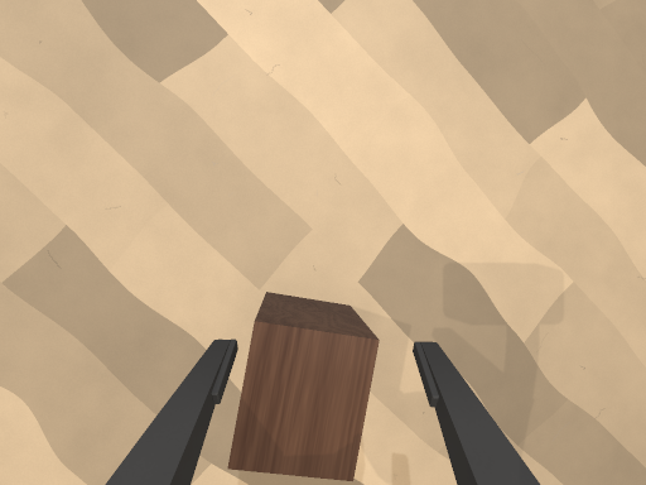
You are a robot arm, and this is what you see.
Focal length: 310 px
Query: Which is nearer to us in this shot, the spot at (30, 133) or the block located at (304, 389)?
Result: That's the block located at (304, 389).
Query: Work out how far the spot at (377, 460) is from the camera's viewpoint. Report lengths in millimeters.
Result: 184mm, roughly.
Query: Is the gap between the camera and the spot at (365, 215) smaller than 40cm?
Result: Yes
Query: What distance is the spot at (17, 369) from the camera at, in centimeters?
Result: It's roughly 16.2cm from the lens.
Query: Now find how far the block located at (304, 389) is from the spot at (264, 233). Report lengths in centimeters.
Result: Just about 8.6cm.
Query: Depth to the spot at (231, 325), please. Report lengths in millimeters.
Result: Approximately 173mm.
